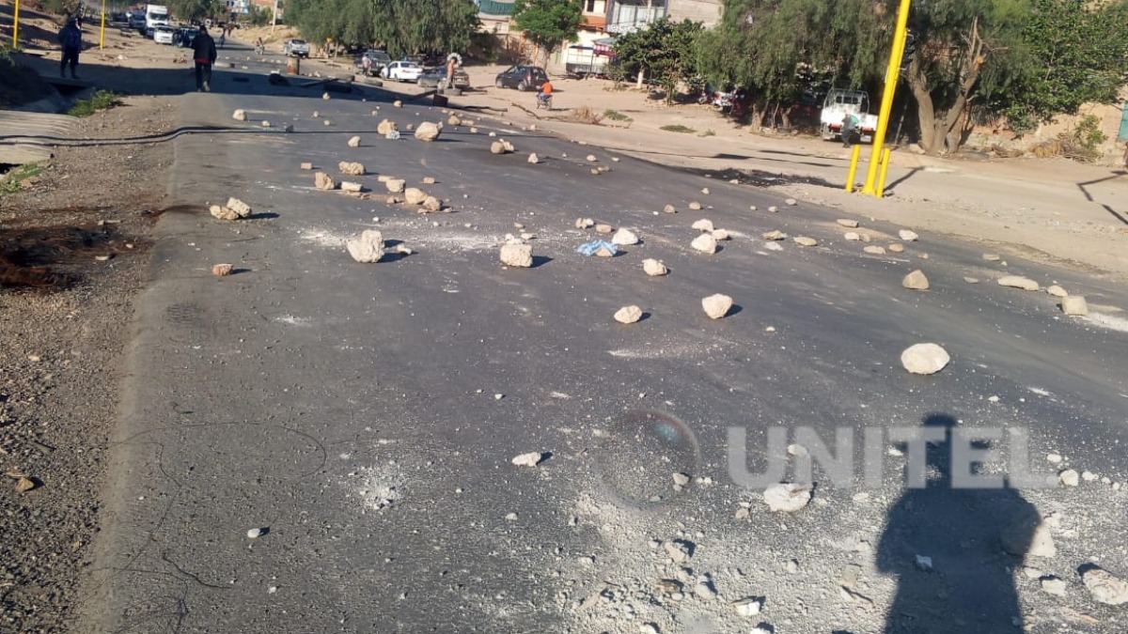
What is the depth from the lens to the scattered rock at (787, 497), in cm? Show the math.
Edge pixels: (762, 497), (811, 497)
True size across the view ≈ 26.0 cm
Apparent size = 811 - 762 = 49 px
Focal length ≈ 990 px
Distance from the camera = focal length * true size / apparent size = 990 * 26.0 / 49 = 525.3 cm
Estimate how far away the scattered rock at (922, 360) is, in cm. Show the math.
Edge pixels: (899, 358), (950, 358)
True size across the view ≈ 39.1 cm
Apparent size = 950 - 899 = 51 px
Distance from the camera = focal length * true size / apparent size = 990 * 39.1 / 51 = 759.0 cm
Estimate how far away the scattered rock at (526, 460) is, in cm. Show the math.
Edge pixels: (511, 459), (544, 459)
True size across the view ≈ 18.3 cm
Apparent size = 544 - 511 = 33 px
Distance from the camera = focal length * true size / apparent size = 990 * 18.3 / 33 = 549.0 cm
